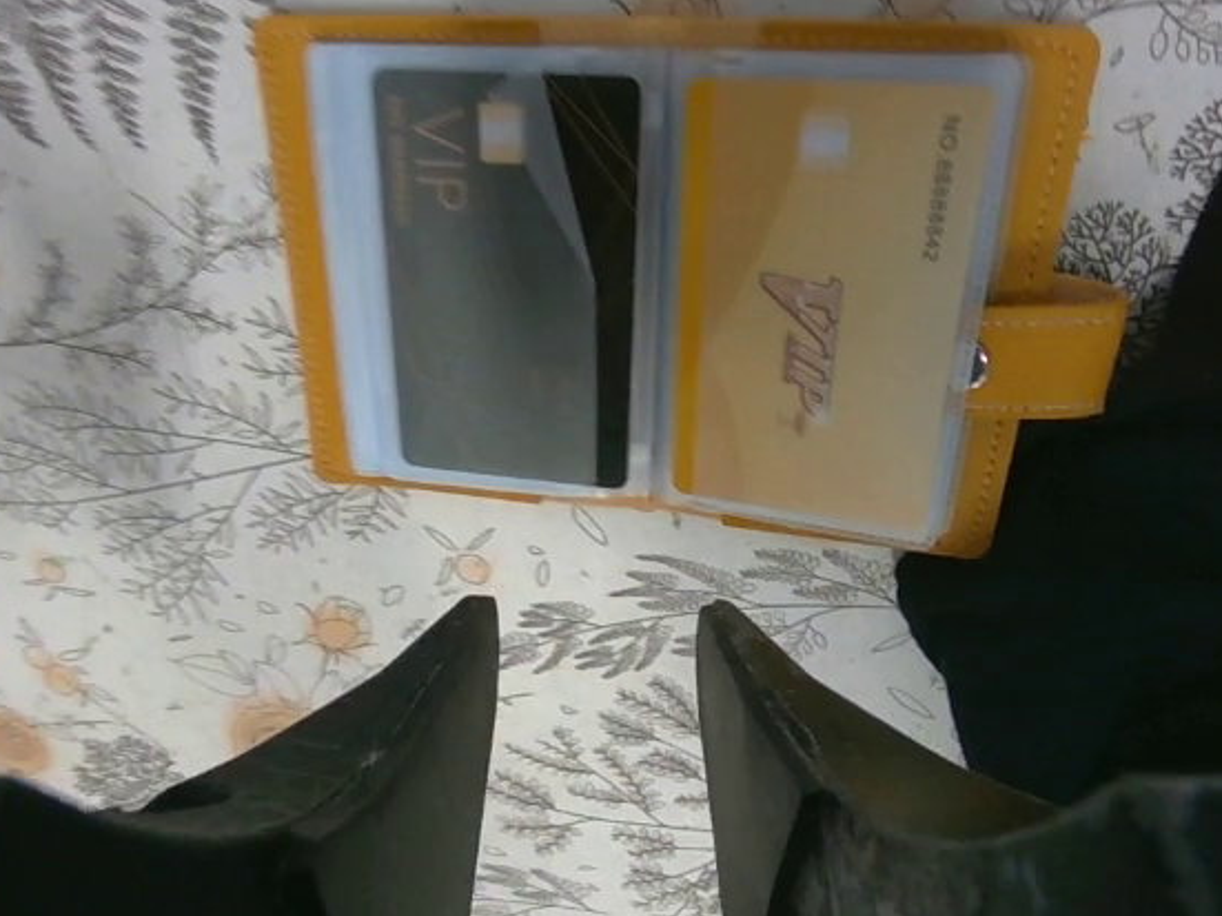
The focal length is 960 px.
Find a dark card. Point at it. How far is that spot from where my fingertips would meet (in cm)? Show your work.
Where the fingertips would meet: pixel (596, 624), depth ~ 14.9 cm
Dark card: pixel (511, 149), depth ~ 18.7 cm
Forward = object depth - fingertip depth = 18.7 - 14.9 = 3.8 cm
Right of the fingertips ~ -1.7 cm
Down from the fingertips ~ -8.8 cm
Distance = sqrt(forward**2 + right**2 + down**2) = sqrt(3.8**2 + (-1.7)**2 + (-8.8)**2) = 9.7 cm
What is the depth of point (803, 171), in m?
0.176
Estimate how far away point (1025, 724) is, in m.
0.196
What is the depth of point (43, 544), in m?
0.275
